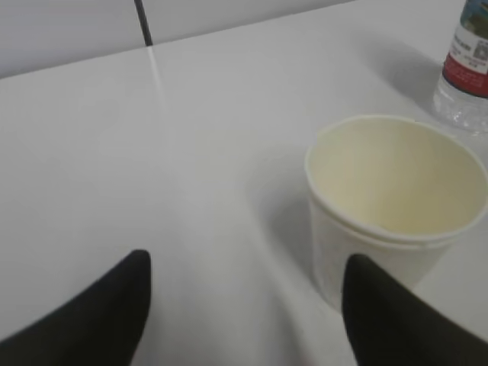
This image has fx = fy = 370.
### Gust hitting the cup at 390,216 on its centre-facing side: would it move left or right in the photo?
right

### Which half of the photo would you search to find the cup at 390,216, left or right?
right

